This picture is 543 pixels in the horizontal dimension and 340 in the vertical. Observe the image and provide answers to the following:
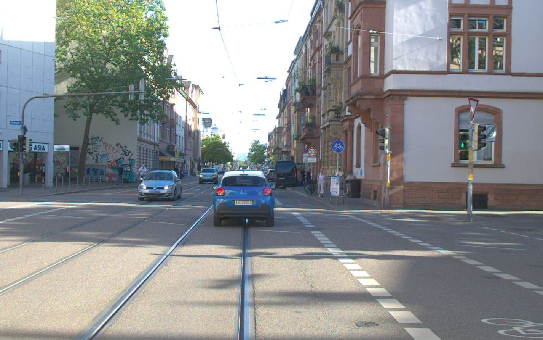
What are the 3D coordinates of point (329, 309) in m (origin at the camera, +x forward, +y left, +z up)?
(6.88, -0.65, -1.48)

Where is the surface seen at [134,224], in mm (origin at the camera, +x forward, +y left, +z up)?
(17000, 3805, -1440)

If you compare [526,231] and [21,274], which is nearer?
[21,274]

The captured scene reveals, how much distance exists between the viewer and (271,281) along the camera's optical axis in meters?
8.53

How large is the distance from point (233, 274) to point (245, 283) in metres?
0.60

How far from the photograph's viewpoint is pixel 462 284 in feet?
28.2

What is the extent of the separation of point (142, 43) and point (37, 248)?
4440 centimetres

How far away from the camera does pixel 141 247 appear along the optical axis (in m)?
11.9

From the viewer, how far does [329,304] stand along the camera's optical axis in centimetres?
716

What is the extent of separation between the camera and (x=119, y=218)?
18.9 metres

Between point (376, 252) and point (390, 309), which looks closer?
point (390, 309)

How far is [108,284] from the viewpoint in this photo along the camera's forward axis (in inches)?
317

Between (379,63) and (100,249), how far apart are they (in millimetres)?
19849

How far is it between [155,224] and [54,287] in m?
9.03

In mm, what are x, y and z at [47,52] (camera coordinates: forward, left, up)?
(46024, 16907, 8448)

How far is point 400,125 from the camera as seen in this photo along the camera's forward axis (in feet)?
87.5

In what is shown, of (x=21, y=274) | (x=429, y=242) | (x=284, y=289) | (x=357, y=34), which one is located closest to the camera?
(x=284, y=289)

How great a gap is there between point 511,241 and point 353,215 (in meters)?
8.63

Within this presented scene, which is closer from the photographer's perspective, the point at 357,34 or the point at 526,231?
the point at 526,231

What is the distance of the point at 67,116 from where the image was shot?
61.5 m

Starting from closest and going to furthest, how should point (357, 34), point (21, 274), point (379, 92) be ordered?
point (21, 274)
point (379, 92)
point (357, 34)

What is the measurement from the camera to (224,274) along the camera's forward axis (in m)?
9.13

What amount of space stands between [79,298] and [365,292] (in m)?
3.49
